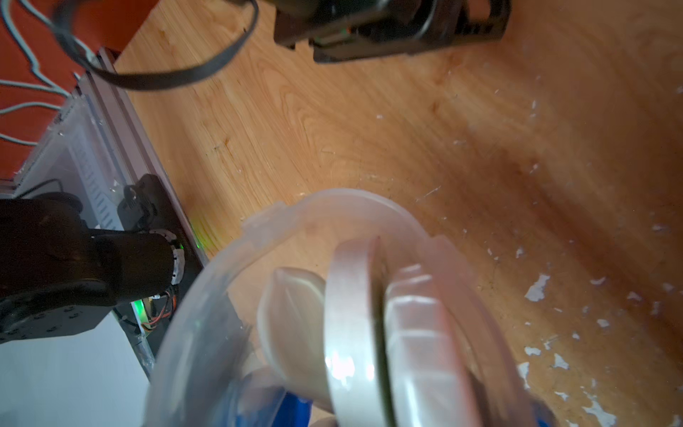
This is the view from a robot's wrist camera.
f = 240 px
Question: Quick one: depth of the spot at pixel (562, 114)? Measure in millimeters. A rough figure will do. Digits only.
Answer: 165

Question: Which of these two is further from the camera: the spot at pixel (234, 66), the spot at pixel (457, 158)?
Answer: spot at pixel (234, 66)

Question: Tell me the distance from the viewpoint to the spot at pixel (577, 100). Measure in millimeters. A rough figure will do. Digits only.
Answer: 163

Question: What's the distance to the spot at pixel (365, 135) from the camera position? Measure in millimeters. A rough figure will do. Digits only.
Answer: 210

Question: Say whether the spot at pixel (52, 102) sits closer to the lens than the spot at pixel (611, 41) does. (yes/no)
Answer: no

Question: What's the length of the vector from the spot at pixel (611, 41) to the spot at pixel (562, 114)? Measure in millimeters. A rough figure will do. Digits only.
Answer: 51

